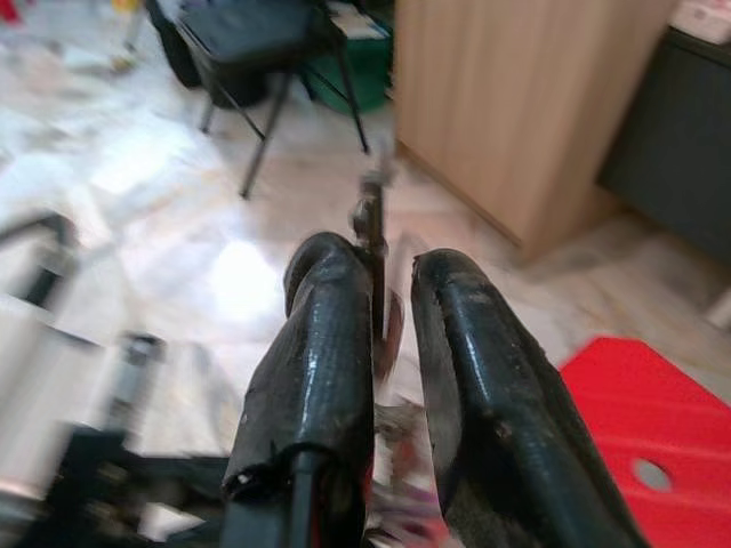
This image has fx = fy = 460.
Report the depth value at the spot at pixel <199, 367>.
around 103.0 centimeters
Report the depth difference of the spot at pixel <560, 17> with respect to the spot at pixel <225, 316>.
around -29.7 centimeters
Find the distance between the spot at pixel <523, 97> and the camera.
around 94.4 centimeters
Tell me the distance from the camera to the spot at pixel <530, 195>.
around 104.2 centimeters
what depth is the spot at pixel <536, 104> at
around 92.7 centimeters
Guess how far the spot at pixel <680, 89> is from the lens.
around 85.3 centimeters
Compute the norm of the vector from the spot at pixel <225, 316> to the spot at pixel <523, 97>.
around 83.4 centimeters
